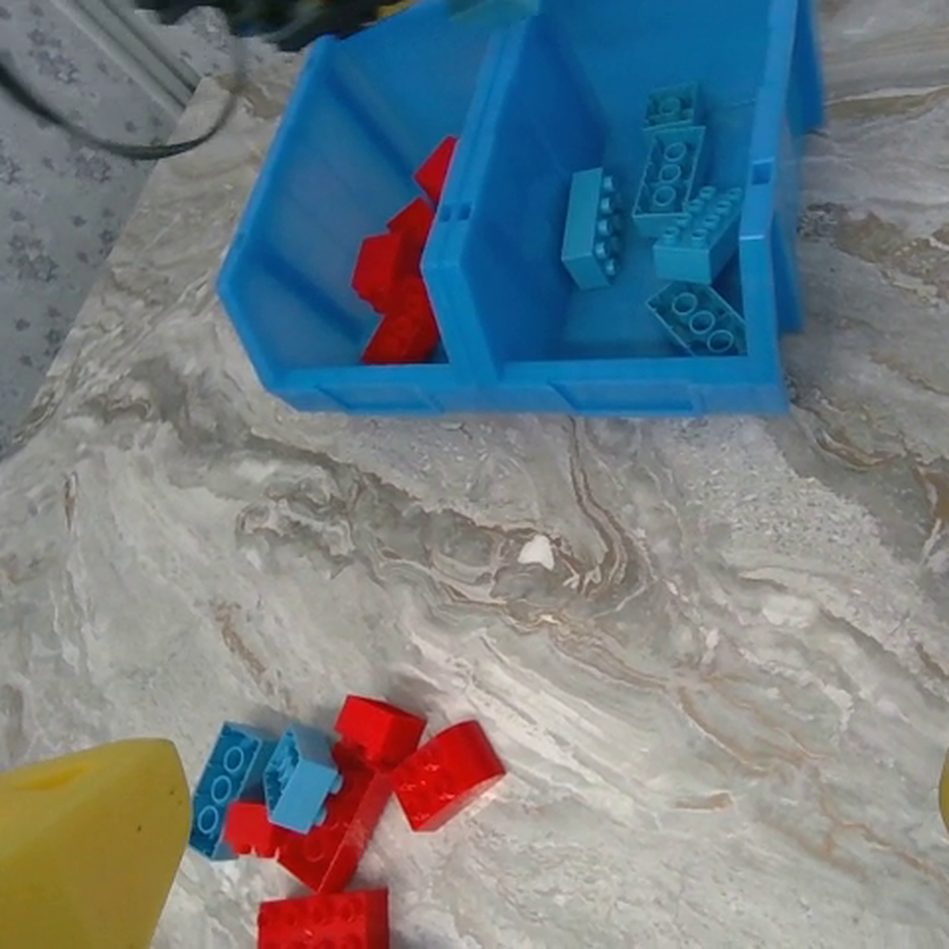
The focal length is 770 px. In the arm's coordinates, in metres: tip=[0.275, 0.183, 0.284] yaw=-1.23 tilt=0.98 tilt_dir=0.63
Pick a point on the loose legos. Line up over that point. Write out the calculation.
Loose legos: pixel (346, 789)
Where the gripper would land: (826, 833)
Gap right in the image ~ -0.222 m
Gap up in the image ~ 0.027 m
Image right, in the arm's axes = (cos(yaw), sin(yaw)) = (cos(-1.23), sin(-1.23)) = (0.334, -0.942)
Image up, in the arm's axes = (-sin(yaw), cos(yaw)) = (0.942, 0.334)
Move = gap right * image right + gap up * image up = -0.222 * (0.334, -0.942) + 0.027 * (0.942, 0.334) = (-0.049, 0.218) m
Target = tip + move = (0.275, 0.183) + (-0.049, 0.218) = (0.226, 0.401) m
Length of the move = sqrt((-0.049)**2 + 0.218**2) = 0.223 m
Already lined up (within 0.02 m)? 0.223 >= 0.02, so no
